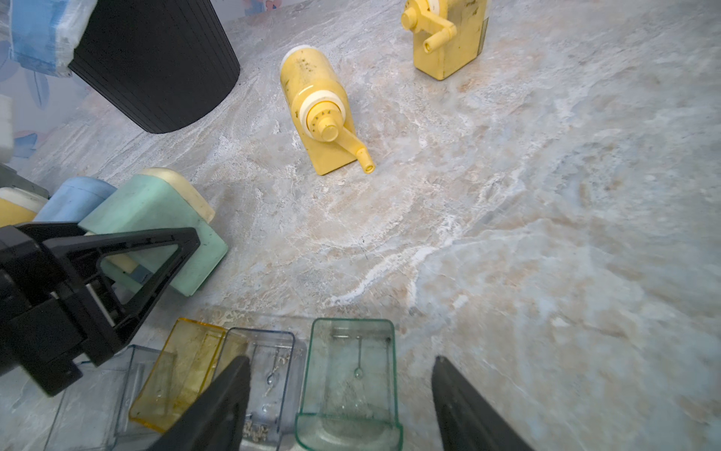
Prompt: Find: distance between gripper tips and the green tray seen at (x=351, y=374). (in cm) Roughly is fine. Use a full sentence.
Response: The distance from the fingertips to the green tray seen at (x=351, y=374) is 8 cm.

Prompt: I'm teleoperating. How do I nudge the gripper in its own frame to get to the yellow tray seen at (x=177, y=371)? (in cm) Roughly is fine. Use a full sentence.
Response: To touch the yellow tray seen at (x=177, y=371), the robot must shift its gripper 13 cm left, 9 cm down and 6 cm forward.

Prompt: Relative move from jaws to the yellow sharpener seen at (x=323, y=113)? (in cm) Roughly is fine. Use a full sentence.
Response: I can touch the yellow sharpener seen at (x=323, y=113) with my fingertips by moving 2 cm left, 7 cm up and 14 cm forward.

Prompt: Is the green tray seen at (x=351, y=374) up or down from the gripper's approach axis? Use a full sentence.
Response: For pointing at the green tray seen at (x=351, y=374), the required vertical shift in the end effector's frame is down.

